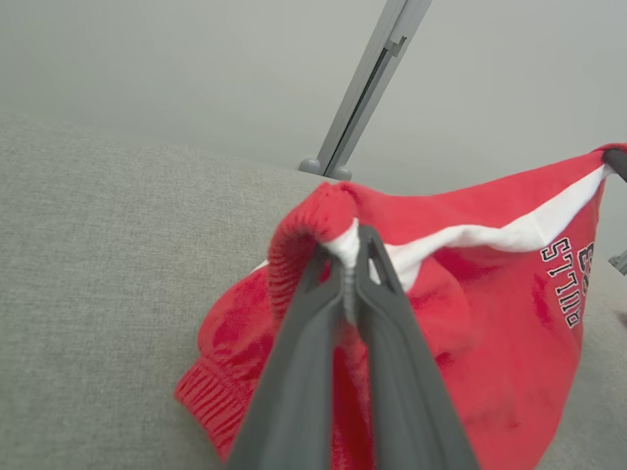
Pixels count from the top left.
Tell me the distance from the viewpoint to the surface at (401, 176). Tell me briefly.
Somewhere near 78.6 cm.

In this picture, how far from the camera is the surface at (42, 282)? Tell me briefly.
Maybe 20.0 cm.

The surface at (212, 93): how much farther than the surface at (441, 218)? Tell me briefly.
About 46.2 cm.

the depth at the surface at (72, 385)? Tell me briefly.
Its depth is about 17.0 cm.

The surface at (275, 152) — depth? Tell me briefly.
69.7 cm or so.

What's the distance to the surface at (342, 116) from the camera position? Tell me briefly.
Its depth is about 67.3 cm.

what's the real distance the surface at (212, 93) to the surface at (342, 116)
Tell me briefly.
I get 22.7 cm.

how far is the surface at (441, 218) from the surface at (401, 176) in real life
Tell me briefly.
Approximately 67.2 cm.

